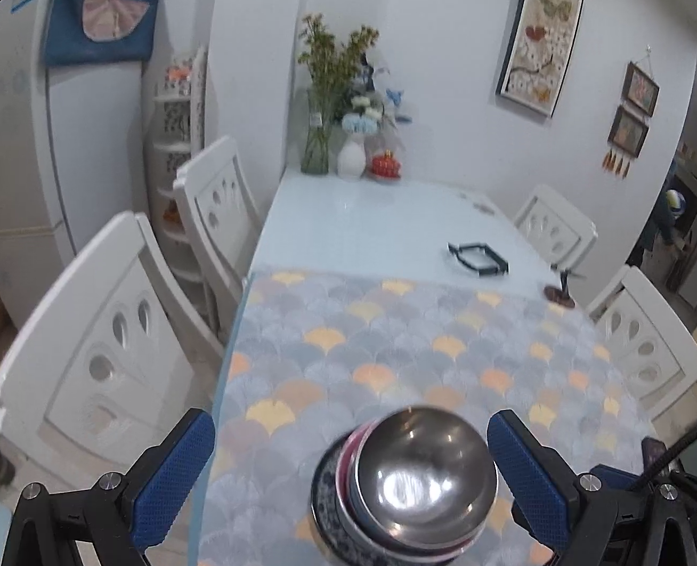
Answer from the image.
Do you think the surface at <426, 457> or the surface at <413, 140> is closer to the camera? the surface at <426, 457>
Is the surface at <420, 326> more distant from the camera than 30 centimetres? Reply YES or NO. YES
Find the depth of the surface at <582, 106>. In centimetres, please. No need to be exact. Write numbers in words. ninety-six centimetres
What's the distance between the surface at <420, 326> and the surface at <413, 140> (centimetres)? No need to be exact. Write numbers in words. eighty-three centimetres
How far away from the viewer does the surface at <432, 78> sit (centimetres)? No need to be exact. Write numbers in words. ninety-four centimetres
The surface at <252, 517> closer than 19 centimetres to the lens? Reply YES or NO. NO
